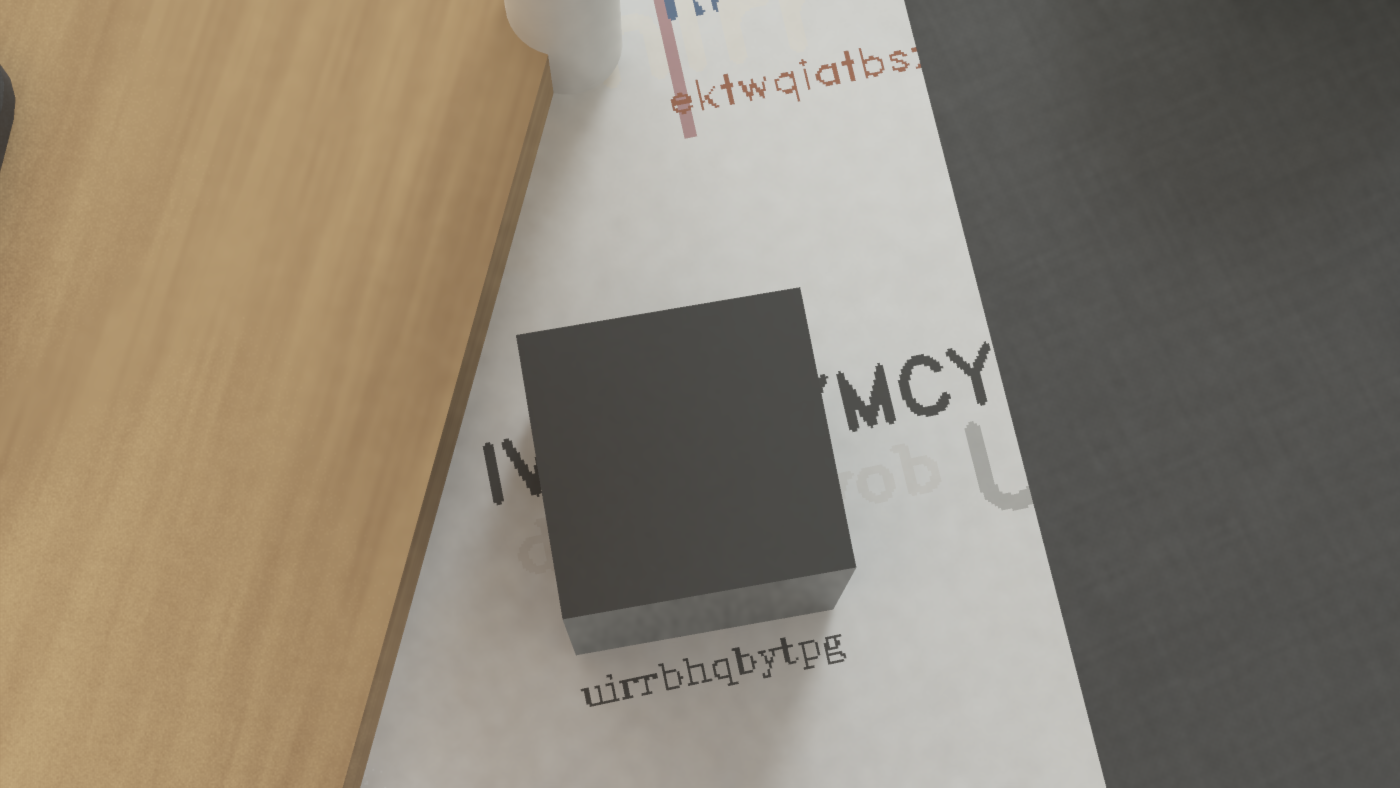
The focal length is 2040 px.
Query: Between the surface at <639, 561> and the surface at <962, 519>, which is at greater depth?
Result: surface at <962, 519>
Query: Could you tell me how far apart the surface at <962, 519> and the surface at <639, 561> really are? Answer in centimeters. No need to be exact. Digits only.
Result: 6
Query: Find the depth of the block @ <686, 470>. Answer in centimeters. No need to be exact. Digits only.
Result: 25
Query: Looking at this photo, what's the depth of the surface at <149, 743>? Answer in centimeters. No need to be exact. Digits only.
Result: 26
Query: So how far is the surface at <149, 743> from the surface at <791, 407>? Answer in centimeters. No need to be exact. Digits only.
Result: 9
